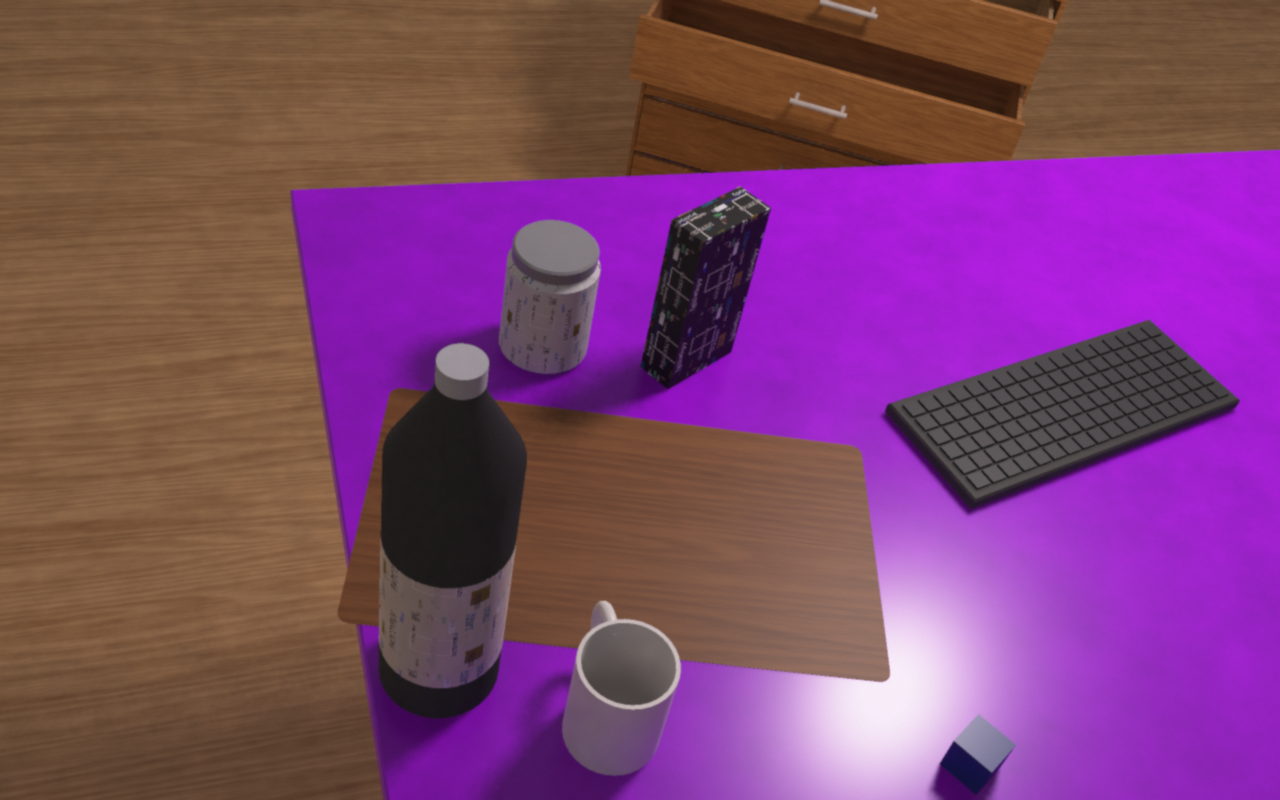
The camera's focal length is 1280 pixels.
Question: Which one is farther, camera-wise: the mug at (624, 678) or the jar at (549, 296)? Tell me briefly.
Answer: The farther one is the jar.

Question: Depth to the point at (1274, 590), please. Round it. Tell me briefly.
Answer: Roughly 113 centimetres.

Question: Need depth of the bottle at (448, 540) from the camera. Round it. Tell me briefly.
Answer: Around 77 centimetres.

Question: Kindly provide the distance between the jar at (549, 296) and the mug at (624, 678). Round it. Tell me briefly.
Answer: The distance is about 34 centimetres.

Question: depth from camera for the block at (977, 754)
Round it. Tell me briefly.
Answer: I'd say 92 centimetres.

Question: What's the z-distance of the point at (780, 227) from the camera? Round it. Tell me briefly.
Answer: Somewhere near 140 centimetres.

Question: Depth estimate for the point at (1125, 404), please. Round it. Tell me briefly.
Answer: That's 125 centimetres.

